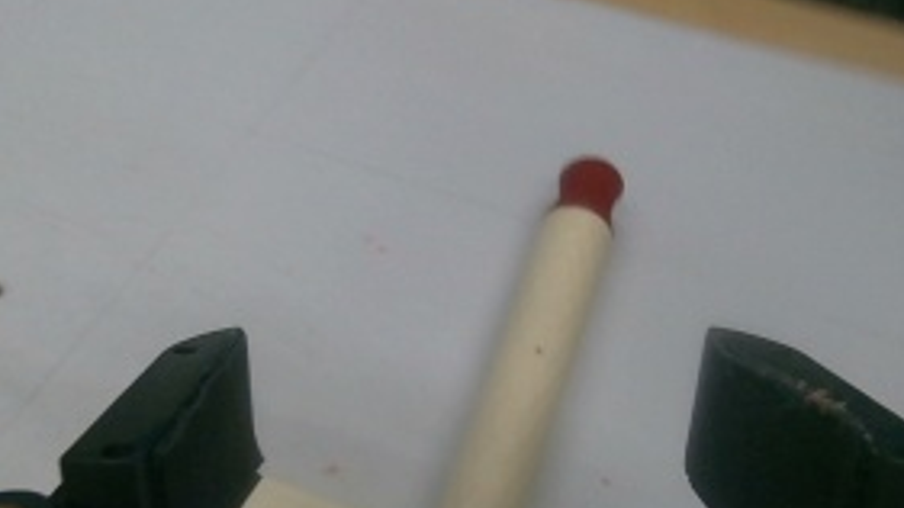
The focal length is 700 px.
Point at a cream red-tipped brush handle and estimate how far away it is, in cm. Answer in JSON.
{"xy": [529, 368], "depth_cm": 20.8}
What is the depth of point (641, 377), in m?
0.214
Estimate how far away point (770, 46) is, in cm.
33.3
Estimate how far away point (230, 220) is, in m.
0.234
